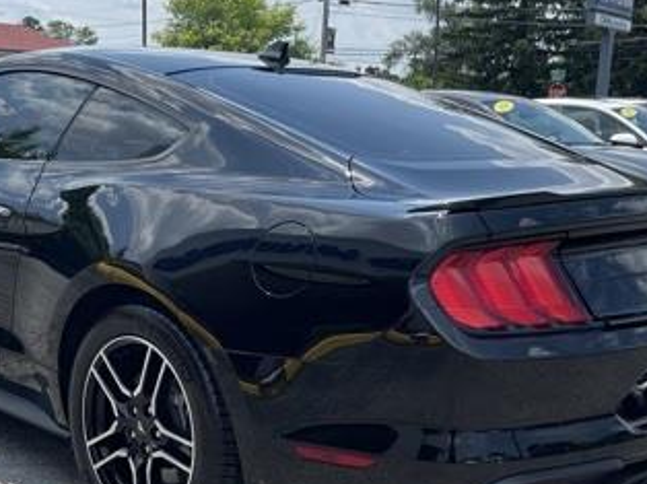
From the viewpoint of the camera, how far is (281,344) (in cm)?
280

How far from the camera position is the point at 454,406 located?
260 cm

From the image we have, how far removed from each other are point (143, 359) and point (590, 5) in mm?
21911

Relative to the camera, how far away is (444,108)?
13.5 feet

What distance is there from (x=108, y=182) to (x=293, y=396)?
3.45ft

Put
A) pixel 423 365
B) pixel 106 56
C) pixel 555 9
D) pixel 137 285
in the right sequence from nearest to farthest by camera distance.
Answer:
pixel 423 365 < pixel 137 285 < pixel 106 56 < pixel 555 9

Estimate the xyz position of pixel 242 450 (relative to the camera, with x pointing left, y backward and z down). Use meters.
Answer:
(0.22, -2.91, 0.57)

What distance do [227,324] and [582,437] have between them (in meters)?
0.97

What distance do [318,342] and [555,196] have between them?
2.37ft

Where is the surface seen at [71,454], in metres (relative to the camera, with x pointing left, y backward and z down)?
(0.98, -4.10, 0.83)

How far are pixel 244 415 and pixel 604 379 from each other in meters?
0.94

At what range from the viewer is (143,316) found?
3.12 meters

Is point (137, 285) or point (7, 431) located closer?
point (137, 285)

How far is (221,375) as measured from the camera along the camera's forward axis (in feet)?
9.59

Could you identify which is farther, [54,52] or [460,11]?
[460,11]

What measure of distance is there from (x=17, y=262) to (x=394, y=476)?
1.62 m

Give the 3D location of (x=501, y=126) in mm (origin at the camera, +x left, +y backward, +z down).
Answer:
(-661, -4079, -427)

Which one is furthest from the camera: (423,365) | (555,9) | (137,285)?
(555,9)

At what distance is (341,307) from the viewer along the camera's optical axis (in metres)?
2.71

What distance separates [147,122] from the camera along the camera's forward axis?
11.7ft

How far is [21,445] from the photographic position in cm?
413

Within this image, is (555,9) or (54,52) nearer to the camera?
(54,52)

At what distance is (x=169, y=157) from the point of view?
11.1 feet
